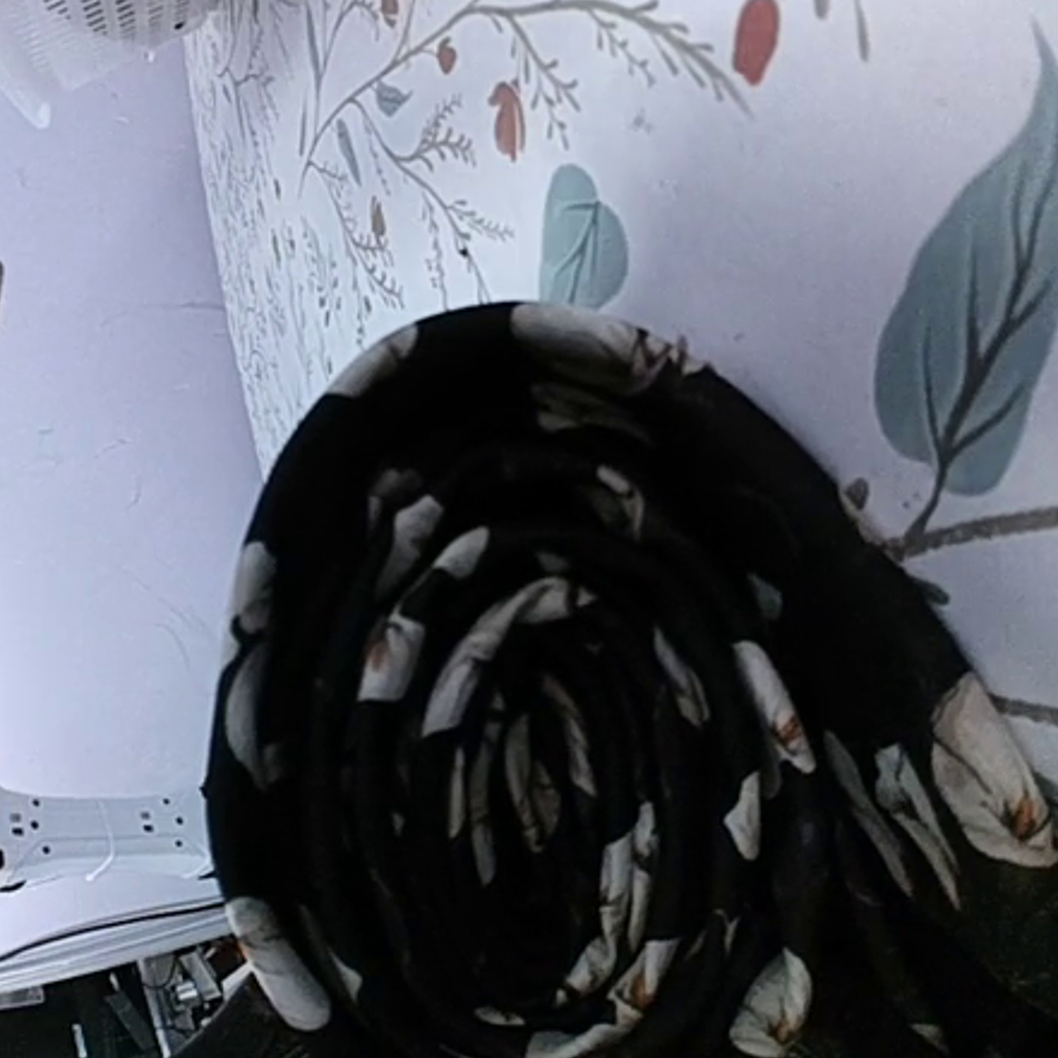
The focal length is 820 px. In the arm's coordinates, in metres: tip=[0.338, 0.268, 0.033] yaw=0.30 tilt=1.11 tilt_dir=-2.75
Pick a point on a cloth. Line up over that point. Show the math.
Cloth: at (612, 771)
Where the gripper would land: (722, 828)
Offset right in the picture ≈ 0.005 m, ignoring height (the point only appears left of the landing spot because of the viewpoint)
Offset up in the picture ≈ 0.030 m
Picture right, in the arm's axes = (cos(yaw), sin(yaw)) = (cos(0.30), sin(0.30)) = (0.955, 0.296)
Picture up, in the arm's axes = (-sin(yaw), cos(yaw)) = (-0.296, 0.955)
Move = offset right · picture right + offset up · picture up = 0.005 · (0.955, 0.296) + 0.030 · (-0.296, 0.955) = (-0.004, 0.030) m
Target = tip + move = (0.338, 0.268) + (-0.004, 0.030) = (0.334, 0.298) m
Length of the move = √((-0.004)² + 0.030²) = 0.030 m
Lined up before moving (within 0.02 m)? 0.030 ≥ 0.02, so no
